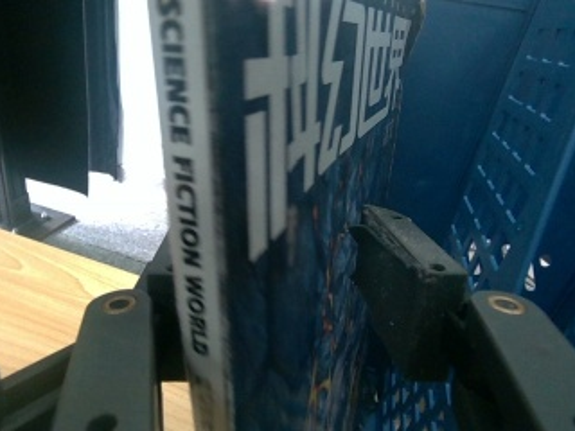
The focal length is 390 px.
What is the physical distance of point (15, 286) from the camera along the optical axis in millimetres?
322

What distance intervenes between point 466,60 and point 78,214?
5.316 ft

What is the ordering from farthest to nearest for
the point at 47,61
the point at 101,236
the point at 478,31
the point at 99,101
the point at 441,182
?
the point at 99,101 > the point at 101,236 > the point at 47,61 > the point at 441,182 > the point at 478,31

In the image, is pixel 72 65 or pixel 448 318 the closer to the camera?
pixel 448 318

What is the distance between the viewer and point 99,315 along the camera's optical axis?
2.46 inches

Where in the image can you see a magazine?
[279, 180]

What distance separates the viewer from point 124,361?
0.177ft

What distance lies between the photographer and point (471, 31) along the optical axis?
207mm

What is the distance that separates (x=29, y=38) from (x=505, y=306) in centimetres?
143.5

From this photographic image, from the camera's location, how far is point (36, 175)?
1321mm

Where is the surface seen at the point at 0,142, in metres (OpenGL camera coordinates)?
(-0.959, 0.244, -1.221)

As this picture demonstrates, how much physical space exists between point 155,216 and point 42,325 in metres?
1.384

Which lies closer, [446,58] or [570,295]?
[446,58]

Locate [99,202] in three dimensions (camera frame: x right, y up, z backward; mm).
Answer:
(-821, 59, -1639)

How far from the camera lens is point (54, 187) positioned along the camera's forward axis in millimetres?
1473

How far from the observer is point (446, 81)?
218 mm

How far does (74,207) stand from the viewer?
1.564m
